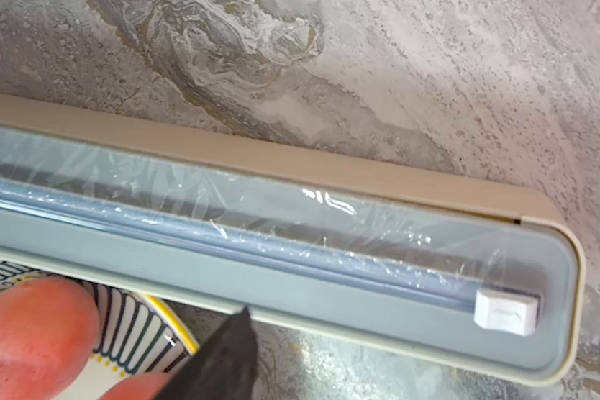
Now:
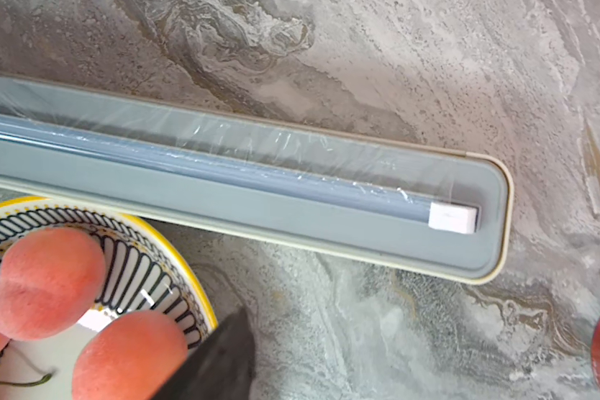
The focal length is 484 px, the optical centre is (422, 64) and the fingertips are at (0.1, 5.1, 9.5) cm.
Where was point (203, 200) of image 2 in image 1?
[197, 273]
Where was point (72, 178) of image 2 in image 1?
[44, 243]
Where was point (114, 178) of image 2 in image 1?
[90, 244]
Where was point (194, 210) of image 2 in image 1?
[187, 285]
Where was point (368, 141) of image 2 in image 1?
[394, 199]
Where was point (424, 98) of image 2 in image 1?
[461, 116]
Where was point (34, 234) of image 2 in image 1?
[13, 288]
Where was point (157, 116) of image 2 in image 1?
[135, 168]
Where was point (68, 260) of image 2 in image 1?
[49, 325]
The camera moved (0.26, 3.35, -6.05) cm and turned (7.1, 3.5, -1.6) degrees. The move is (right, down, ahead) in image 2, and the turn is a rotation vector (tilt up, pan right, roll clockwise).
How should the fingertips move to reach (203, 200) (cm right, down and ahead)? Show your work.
Match in image 1: (197, 273)
Lens distortion: small
Corrected for the turn = (197, 273) rotated by (-7.1, -3.5, 1.6) degrees = (136, 349)
Parallax in y = 349 - 200 = 149 px
Pixels from centre = 349 - 64 = 285 px
Depth = (focal length · move down - pixels from centre · move ahead) / parallax = (484 · 3.35 - 285 · (-6.05)) / 149 = (1621.4 - (-1724.25)) / 149 = 3345.65 / 149 = 22.5 cm
Right of the camera ≈ -10.1 cm
Down from the camera ≈ 5.9 cm
Offset = (right, down, depth) - fingertips = (-10.1, 5.9, 22.5) - (0.1, 5.1, 9.5) = (-10.2, 0.8, 13.0) cm
Between the fingers? no
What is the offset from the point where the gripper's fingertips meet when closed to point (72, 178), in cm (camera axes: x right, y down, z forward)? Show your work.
Match in image 1: (44, 243)
Lens distortion: small
Corrected for the turn = (44, 243) rotated by (-7.1, -3.5, 1.6) degrees = (-36, 314)
Parallax in y = 314 - 178 = 136 px
Pixels from centre = 314 - 64 = 250 px
Depth = (focal length · move down - pixels from centre · move ahead) / parallax = (484 · 3.35 - 250 · (-6.05)) / 136 = (1621.4 - (-1512.5)) / 136 = 3133.9 / 136 = 23.0 cm
Right of the camera ≈ -16.7 cm
Down from the camera ≈ 5.0 cm
Offset = (right, down, depth) - fingertips = (-16.7, 5.0, 23.0) - (0.1, 5.1, 9.5) = (-16.8, -0.1, 13.5) cm
Between the fingers? no
